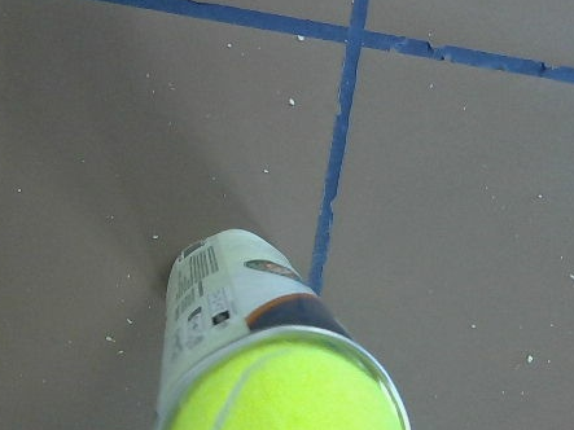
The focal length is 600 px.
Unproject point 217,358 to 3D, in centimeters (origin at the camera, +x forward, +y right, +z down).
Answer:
(19.1, -2.2, 4.6)

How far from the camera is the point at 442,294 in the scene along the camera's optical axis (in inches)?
15.88

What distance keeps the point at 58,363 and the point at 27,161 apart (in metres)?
0.124

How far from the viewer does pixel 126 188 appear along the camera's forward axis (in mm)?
357

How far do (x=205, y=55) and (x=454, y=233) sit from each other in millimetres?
195

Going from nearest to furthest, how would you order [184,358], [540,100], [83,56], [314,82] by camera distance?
[184,358], [83,56], [314,82], [540,100]

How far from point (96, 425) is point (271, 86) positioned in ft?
0.780

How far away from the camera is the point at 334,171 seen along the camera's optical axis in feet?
1.240

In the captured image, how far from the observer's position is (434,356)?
0.409m

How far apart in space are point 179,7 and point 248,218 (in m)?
0.130

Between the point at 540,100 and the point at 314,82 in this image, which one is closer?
the point at 314,82

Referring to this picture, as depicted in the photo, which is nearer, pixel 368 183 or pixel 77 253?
pixel 77 253

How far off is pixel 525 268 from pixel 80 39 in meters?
0.317

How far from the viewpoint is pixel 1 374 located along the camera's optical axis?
360 mm

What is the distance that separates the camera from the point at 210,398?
7.29 inches

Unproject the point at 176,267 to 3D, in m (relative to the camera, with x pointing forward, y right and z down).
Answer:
(0.332, -0.061, 0.029)

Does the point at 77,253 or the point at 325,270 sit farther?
the point at 325,270

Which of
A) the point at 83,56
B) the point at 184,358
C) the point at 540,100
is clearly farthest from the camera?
the point at 540,100

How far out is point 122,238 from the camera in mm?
361

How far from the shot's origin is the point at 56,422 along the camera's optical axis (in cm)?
37.1

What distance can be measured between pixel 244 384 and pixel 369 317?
224 mm

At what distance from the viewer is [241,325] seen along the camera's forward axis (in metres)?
0.206

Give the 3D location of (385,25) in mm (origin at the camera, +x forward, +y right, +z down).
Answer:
(369, 60, -116)
